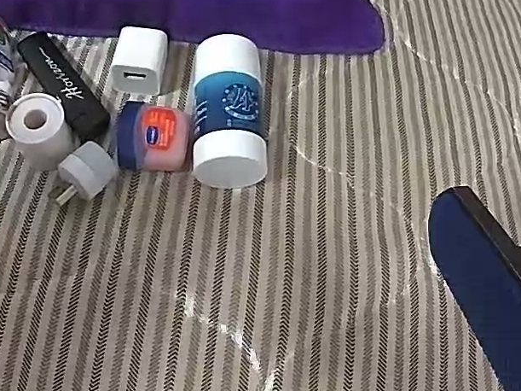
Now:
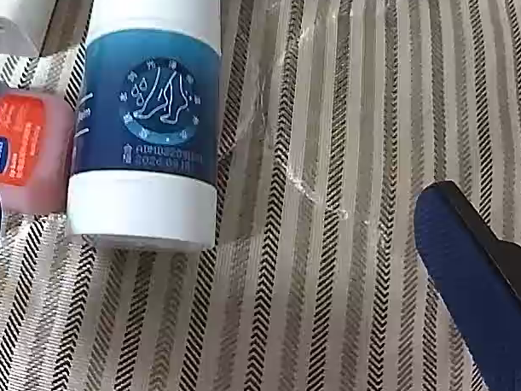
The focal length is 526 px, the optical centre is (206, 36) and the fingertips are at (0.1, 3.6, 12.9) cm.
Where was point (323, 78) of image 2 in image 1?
[312, 104]
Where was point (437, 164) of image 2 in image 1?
[376, 145]
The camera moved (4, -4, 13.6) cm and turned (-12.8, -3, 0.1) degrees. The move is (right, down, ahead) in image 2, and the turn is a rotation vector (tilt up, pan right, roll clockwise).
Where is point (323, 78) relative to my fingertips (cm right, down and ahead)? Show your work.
In image 1: (312, 104)
Lens distortion: small
With the camera's turn undone = (312, 104) rotated by (12.8, 3, -0.1) degrees = (341, -14)
Disparity in y = -14 − 78 = -92 px
Pixels from centre = -14 − 36 = -50 px
Depth = (focal length × move down − pixels from centre × move ahead) / disparity = (526 × (-4) − (-50) × 13.6) / (-92) = (-2104 − (-680)) / (-92) = -1424 / (-92) = 15.5 cm
Right of the camera = (x − centre x) × depth / focal length = (323 − 206) × 15.5 / 526 = 3.4 cm
Down from the camera = (y − centre y) × depth / focal length = (78 − 36) × 15.5 / 526 = 1.2 cm
From the fingertips = (right, down, depth) − fingertips = (3.4, 1.2, 15.5) − (0.1, 3.6, 12.9) = (3.3, -2.4, 2.6) cm
Would the fingertips close on that exact spot? no
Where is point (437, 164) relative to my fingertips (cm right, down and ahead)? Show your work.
In image 1: (376, 145)
Lens distortion: significant, but it mostly cancels in the depth
With the camera's turn undone = (376, 145) rotated by (12.8, 3, -0.1) degrees = (403, 27)
Disparity in y = 27 − 164 = -137 px
Pixels from centre = 27 − 36 = -9 px
Depth = (focal length × move down − pixels from centre × move ahead) / disparity = (526 × (-4) − (-9) × 13.6) / (-137) = (-2104 − (-122.4)) / (-137) = -1981.6 / (-137) = 14.5 cm
Right of the camera ≈ 7.0 cm
Down from the camera ≈ 3.9 cm
From the fingertips = (right, down, depth) − fingertips = (7.0, 3.9, 14.5) − (0.1, 3.6, 12.9) = (6.9, 0.3, 1.6) cm
Would the fingertips close on that exact spot? no
